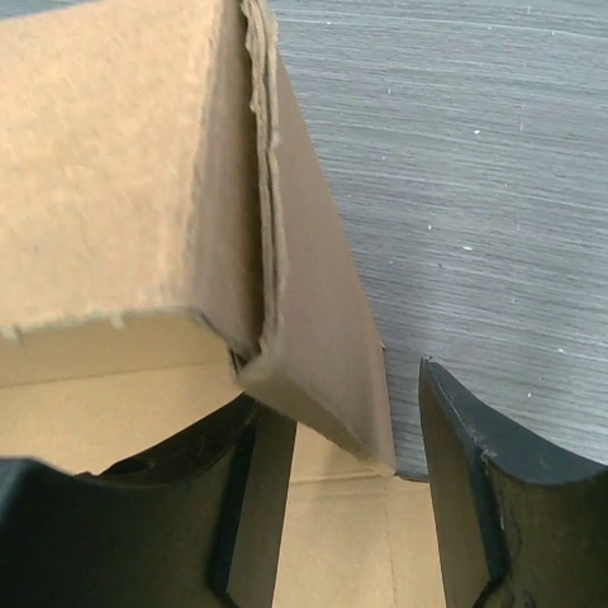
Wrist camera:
side shift to align with the cardboard at [153, 227] (millimeters): left 20
